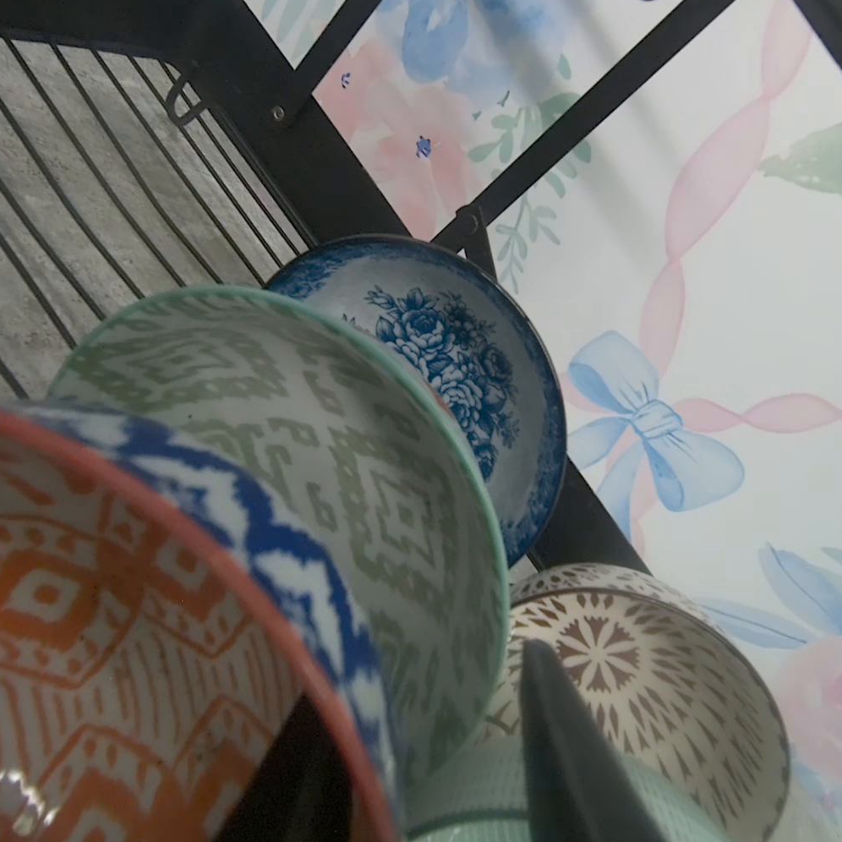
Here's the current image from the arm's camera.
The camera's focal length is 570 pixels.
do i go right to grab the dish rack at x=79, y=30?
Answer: No
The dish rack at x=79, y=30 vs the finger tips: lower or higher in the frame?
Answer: Higher
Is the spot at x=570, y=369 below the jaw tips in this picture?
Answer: No
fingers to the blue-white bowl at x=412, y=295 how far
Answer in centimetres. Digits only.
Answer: 14
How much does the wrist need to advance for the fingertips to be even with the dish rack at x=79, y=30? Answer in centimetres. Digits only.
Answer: 20
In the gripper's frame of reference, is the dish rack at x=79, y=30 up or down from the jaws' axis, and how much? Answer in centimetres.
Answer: up 9
